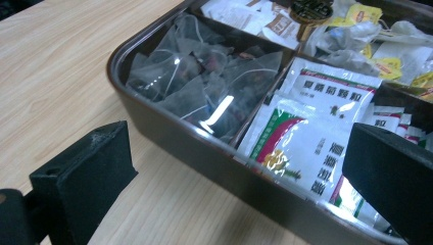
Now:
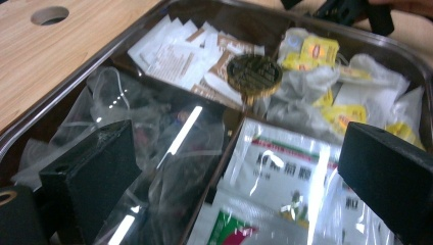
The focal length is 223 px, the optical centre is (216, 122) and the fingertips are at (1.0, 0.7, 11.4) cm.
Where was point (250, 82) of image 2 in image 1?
[308, 15]
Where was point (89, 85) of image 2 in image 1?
[176, 24]
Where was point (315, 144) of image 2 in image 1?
[353, 75]
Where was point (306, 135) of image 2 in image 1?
[347, 69]
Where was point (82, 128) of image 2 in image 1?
[169, 54]
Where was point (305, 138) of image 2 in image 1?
[346, 71]
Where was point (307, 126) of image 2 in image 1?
[348, 61]
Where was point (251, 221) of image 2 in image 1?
[300, 115]
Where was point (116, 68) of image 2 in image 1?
[195, 16]
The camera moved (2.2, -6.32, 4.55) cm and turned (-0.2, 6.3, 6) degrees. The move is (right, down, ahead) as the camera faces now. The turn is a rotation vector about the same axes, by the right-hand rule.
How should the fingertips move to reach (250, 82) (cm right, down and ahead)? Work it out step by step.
Same point in image 1: (308, 15)
Lens distortion: small
With the camera's turn undone = (308, 15) rotated by (0.2, -6.3, -6) degrees = (269, 10)
Shift in y = 10 - 82 = -72 px
Pixels from centre = 10 - 122 = -112 px
Depth = (focal length * move down - pixels from centre * move ahead) / shift = (223 * (-6.32) - (-112) * 4.55) / (-72) = (-1409.36 - (-509.6)) / (-72) = -899.76 / (-72) = 12.5 cm
Right of the camera = (x - centre x) * depth / focal length = (250 - 216) * 12.5 / 223 = 1.9 cm
Down from the camera = (y - centre y) * depth / focal length = (82 - 122) * 12.5 / 223 = -2.2 cm
Offset = (right, down, depth) - fingertips = (1.9, -2.2, 12.5) - (1.0, 0.7, 11.4) = (0.9, -2.9, 1.1) cm
Between the fingers? no
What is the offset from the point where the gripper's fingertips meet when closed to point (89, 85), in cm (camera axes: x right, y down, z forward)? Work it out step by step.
Same point in image 1: (176, 24)
Lens distortion: small
With the camera's turn undone = (176, 24) rotated by (0.2, -6.3, -6) degrees = (140, 26)
Shift in y = 26 - 85 = -59 px
Pixels from centre = 26 - 122 = -96 px
Depth = (focal length * move down - pixels from centre * move ahead) / shift = (223 * (-6.32) - (-96) * 4.55) / (-59) = (-1409.36 - (-436.8)) / (-59) = -972.56 / (-59) = 16.5 cm
Right of the camera = (x - centre x) * depth / focal length = (89 - 216) * 16.5 / 223 = -9.4 cm
Down from the camera = (y - centre y) * depth / focal length = (85 - 122) * 16.5 / 223 = -2.7 cm
Offset = (right, down, depth) - fingertips = (-9.4, -2.7, 16.5) - (1.0, 0.7, 11.4) = (-10.4, -3.4, 5.1) cm
Between the fingers? no
